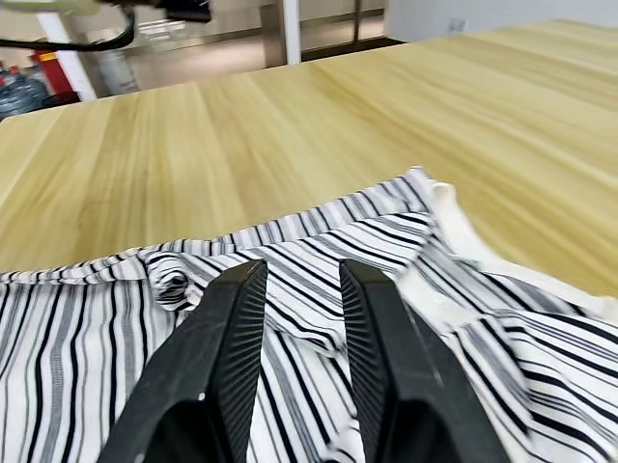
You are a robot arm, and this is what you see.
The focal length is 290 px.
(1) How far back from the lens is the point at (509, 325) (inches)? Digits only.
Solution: 6.2
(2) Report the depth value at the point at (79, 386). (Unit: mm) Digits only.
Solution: 159
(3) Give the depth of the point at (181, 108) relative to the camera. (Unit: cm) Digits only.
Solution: 46.4
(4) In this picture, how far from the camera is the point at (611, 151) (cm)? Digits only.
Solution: 29.7
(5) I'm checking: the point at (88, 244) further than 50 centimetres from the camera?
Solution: no
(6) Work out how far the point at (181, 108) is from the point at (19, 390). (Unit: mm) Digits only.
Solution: 430
